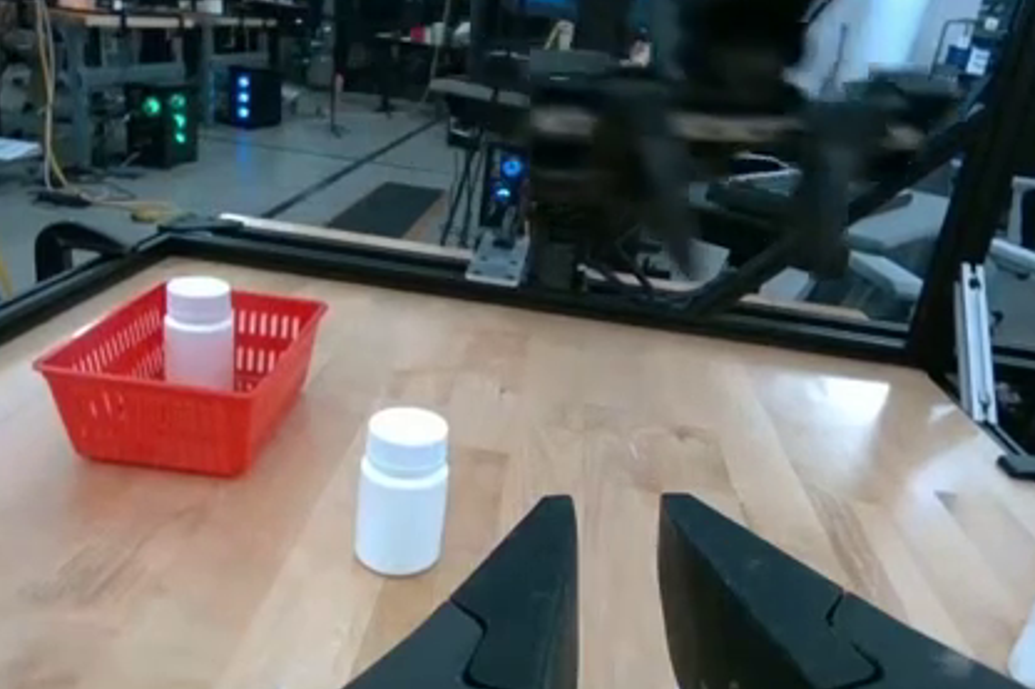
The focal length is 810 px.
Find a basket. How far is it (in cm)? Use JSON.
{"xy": [145, 421], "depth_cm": 40.9}
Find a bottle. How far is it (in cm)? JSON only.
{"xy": [399, 521], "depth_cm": 36.1}
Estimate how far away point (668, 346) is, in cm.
71.1
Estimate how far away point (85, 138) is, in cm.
353.4
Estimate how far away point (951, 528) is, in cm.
48.7
